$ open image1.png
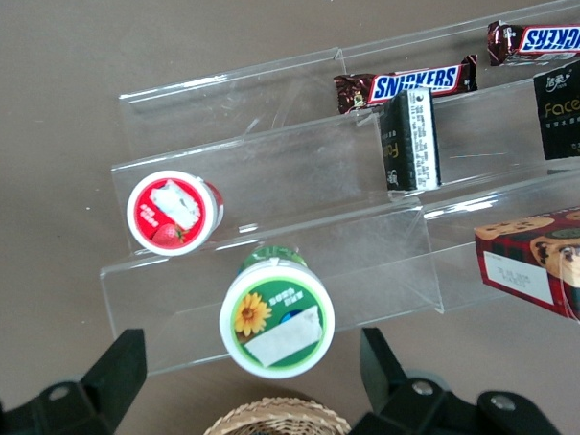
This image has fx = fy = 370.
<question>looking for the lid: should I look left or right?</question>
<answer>left</answer>
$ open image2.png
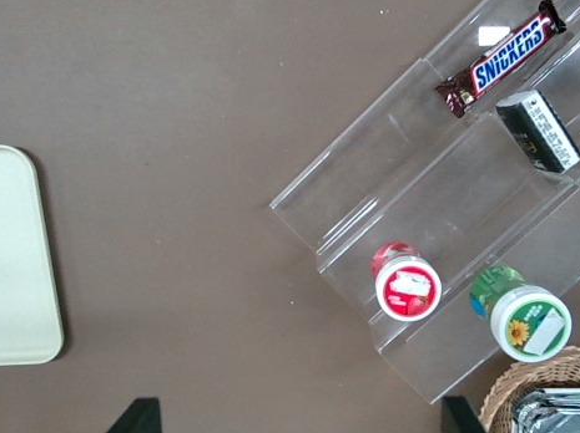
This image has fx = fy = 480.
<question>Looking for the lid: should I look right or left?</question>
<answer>right</answer>
